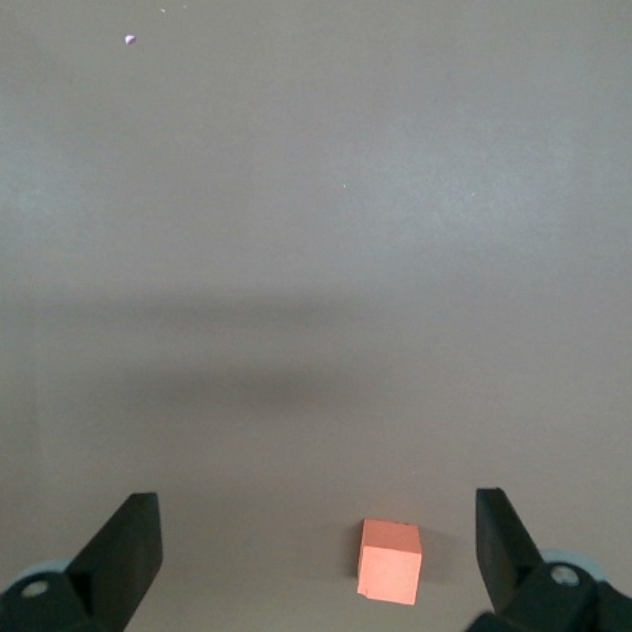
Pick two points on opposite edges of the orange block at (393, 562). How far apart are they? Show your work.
Actual size ≈ 6.5 cm
Edges: (359, 557), (421, 566)
Apparent size = √((421 - 359)² + (566 - 557)²) = 63 px
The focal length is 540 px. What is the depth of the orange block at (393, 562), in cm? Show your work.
Depth = focal length · actual size / apparent size = 540 · 6.5 / 63 = 55.7 cm
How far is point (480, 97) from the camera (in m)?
0.56
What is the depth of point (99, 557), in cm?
11.6
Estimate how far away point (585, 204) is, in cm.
56.6
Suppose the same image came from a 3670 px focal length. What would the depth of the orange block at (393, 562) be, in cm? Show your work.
Depth = focal length · actual size / apparent size = 3670 · 6.5 / 63 = 378.7 cm
